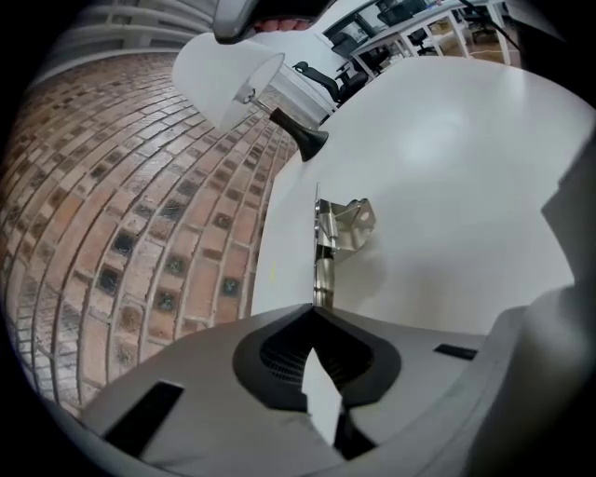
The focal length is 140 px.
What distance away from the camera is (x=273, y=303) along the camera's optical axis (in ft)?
0.715

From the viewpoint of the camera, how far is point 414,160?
0.115m

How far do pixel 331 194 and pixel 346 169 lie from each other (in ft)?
0.149

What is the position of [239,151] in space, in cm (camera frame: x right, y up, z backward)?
(-26.0, 32.9, -47.4)

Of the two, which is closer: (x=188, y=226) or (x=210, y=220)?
(x=188, y=226)

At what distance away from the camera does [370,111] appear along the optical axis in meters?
0.204

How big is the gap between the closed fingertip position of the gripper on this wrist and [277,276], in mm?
138

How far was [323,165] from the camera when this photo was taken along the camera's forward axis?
251mm

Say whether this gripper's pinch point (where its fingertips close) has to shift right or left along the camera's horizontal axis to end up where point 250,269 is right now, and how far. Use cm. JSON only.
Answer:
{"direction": "left", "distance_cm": 13.8}

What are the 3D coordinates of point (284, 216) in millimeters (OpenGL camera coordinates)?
(-47, 40, -300)

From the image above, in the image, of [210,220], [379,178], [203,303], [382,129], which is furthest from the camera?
[210,220]

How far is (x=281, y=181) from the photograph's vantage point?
421mm

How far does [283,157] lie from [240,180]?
0.366m

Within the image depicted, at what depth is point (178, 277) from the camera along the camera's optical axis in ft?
0.658

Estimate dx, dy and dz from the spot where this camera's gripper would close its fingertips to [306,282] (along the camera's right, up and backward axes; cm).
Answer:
(-0.7, -0.9, -6.7)

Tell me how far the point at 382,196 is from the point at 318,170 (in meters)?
0.159

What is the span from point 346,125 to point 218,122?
25.4 cm

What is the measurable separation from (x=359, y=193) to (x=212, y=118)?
0.948ft

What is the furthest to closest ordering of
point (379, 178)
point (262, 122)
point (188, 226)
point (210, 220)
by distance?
1. point (262, 122)
2. point (210, 220)
3. point (188, 226)
4. point (379, 178)

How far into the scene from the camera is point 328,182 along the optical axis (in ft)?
0.724

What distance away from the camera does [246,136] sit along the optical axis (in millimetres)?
548

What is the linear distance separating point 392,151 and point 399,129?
0.045m

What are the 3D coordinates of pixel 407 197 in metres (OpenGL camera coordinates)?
(0.094, 0.035, -0.113)

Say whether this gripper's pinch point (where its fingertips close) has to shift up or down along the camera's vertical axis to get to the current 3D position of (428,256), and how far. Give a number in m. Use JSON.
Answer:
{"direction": "up", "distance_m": 0.037}

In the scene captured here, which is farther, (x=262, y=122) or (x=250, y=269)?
(x=262, y=122)

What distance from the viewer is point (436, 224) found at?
0.285 feet

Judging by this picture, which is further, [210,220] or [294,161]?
[294,161]
